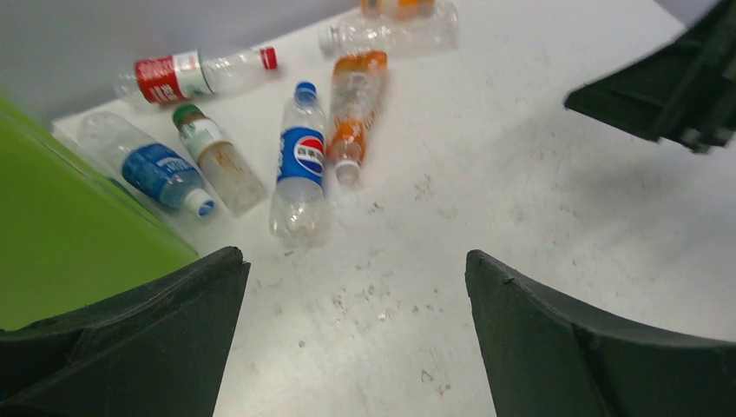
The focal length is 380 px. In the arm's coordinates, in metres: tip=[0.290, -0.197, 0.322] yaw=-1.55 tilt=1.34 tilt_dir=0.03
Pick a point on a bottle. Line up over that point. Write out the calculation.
Bottle: at (239, 187)
Where the gripper would land: (368, 346)
Error right in the picture ≈ -0.157 m
Error up in the picture ≈ 0.176 m
Picture right, in the arm's axes = (cos(yaw), sin(yaw)) = (cos(-1.55), sin(-1.55)) = (0.021, -1.000)
Picture up, in the arm's axes = (-sin(yaw), cos(yaw)) = (1.000, 0.021)
Move = error right × picture right + error up × picture up = -0.157 × (0.021, -1.000) + 0.176 × (1.000, 0.021) = (0.173, 0.161) m
New position = tip + move = (0.290, -0.197) + (0.173, 0.161) = (0.463, -0.036) m
Length of the move = √(0.173² + 0.161²) = 0.236 m
Lined up already (within 0.02 m)? 0.236 ≥ 0.02, so no
